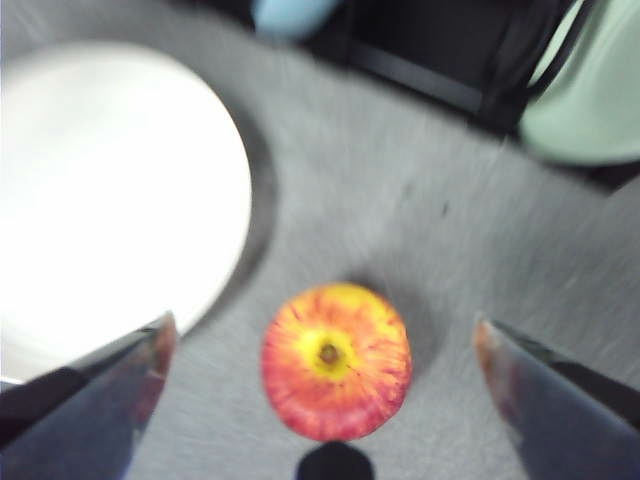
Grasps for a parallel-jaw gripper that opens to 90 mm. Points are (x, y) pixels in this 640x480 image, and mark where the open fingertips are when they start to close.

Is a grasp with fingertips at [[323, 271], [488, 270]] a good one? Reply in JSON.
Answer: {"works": false, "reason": "slips"}

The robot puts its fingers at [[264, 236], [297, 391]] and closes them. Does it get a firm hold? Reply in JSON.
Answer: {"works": false, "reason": "finger_hits_object"}

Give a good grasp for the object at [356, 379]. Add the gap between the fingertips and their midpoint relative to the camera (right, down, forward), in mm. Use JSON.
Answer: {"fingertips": [[323, 459], [348, 268]], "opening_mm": 89, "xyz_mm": [4, 58, 218]}

